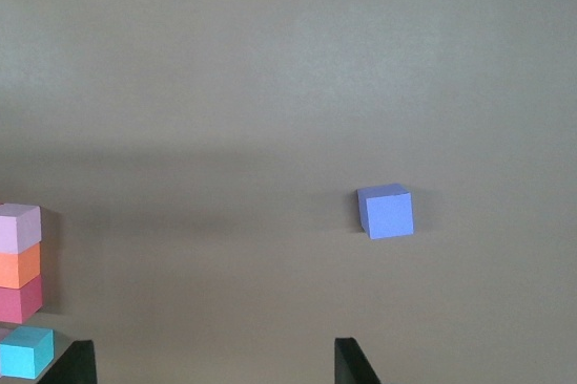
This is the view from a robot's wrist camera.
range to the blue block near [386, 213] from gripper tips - 43.7 centimeters
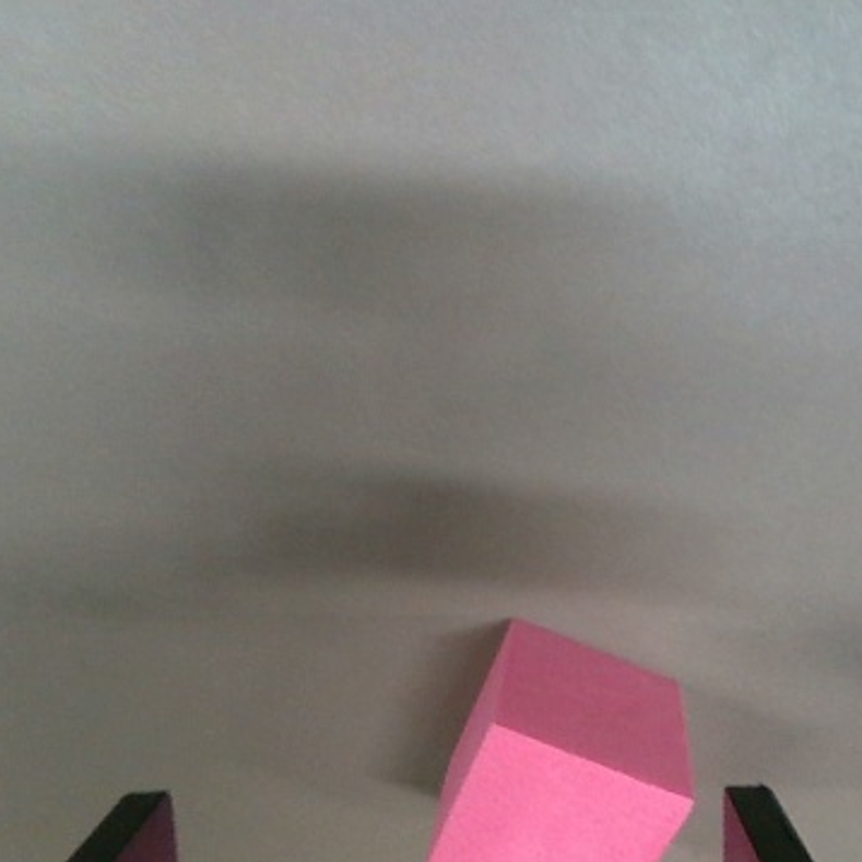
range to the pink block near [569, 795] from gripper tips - 9.7 centimeters
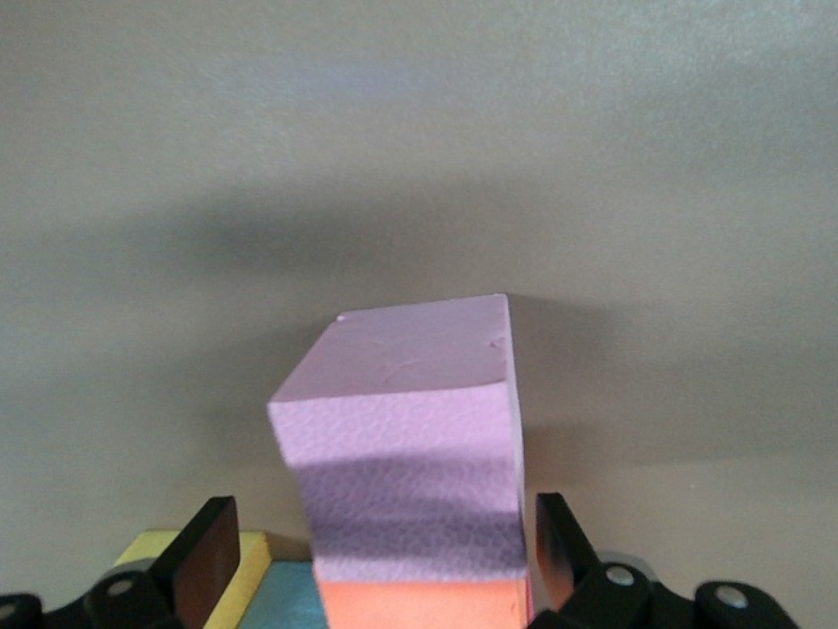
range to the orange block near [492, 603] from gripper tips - 4.4 centimeters
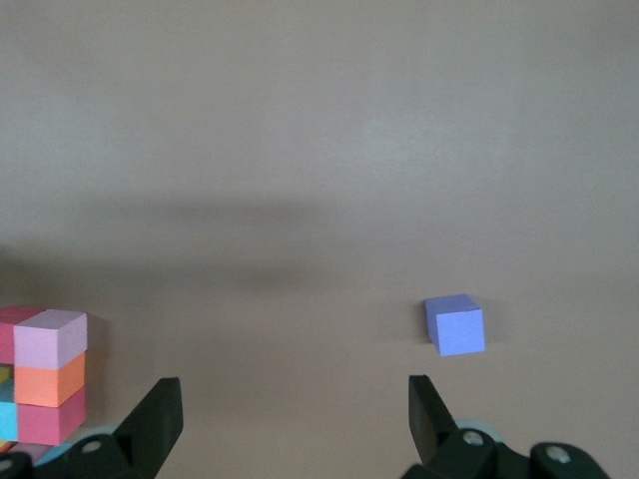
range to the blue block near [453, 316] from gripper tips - 37.9 centimeters
